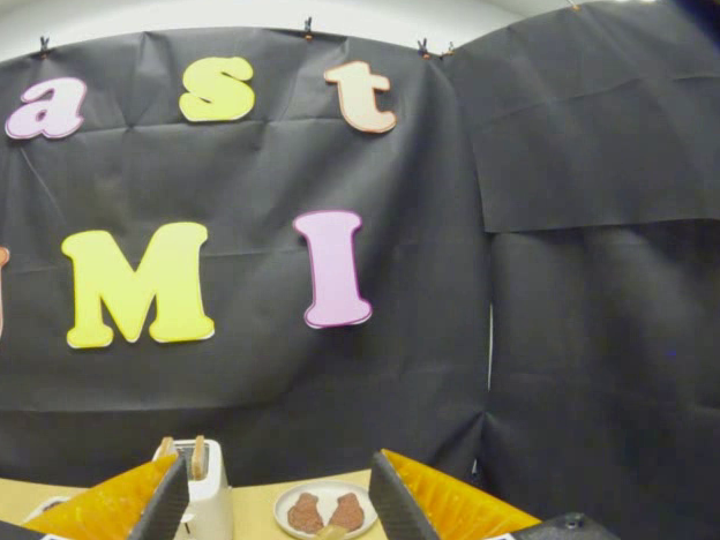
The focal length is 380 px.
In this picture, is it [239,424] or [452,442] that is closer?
[239,424]

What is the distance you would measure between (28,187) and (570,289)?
141.1 cm

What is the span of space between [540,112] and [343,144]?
0.619 metres

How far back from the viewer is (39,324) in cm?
61.5

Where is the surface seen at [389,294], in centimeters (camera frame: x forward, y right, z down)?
(97.1, 7.8, 7.2)

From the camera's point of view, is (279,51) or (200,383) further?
(279,51)

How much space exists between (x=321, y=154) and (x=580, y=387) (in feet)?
3.188

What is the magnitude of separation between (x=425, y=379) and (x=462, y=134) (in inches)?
34.91

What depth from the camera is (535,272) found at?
963 mm

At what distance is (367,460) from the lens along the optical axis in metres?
0.890

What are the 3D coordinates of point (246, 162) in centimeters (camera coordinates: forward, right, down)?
(89.0, -27.5, -32.2)

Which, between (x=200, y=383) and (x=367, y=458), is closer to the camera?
(x=200, y=383)

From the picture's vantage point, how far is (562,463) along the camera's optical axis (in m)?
0.775

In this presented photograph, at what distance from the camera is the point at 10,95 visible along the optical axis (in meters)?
0.586

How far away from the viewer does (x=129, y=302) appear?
731 millimetres

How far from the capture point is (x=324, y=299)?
2.945 ft

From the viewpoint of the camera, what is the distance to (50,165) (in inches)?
25.95

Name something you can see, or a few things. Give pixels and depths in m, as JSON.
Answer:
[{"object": "white toaster", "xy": [204, 496], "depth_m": 0.418}]
